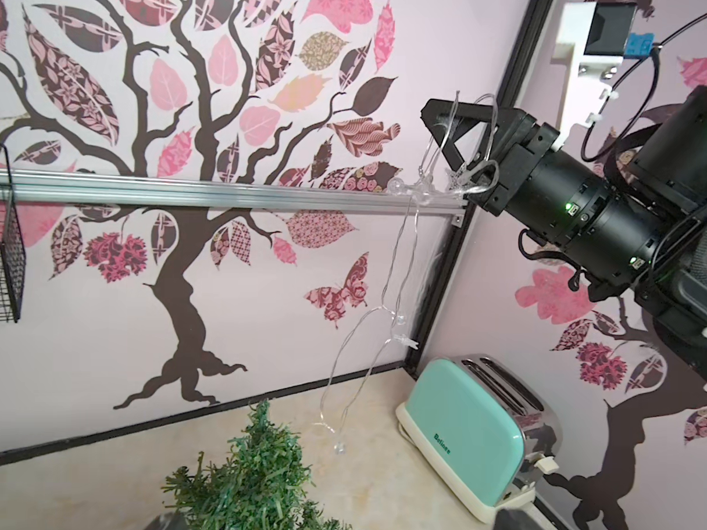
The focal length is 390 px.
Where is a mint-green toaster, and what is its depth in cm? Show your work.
Location: (481, 427)
Edge pixels: (436, 470), (529, 388)
Size in the image = sqrt((529 - 436)**2 + (470 - 388)**2) = 124 px
Physical size ~ 23.4 cm
Distance from the camera = focal length * physical size / size in the image = 390 * 23.4 / 124 = 73.6 cm
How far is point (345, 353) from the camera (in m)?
1.001
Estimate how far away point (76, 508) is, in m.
0.581
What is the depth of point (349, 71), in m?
0.642
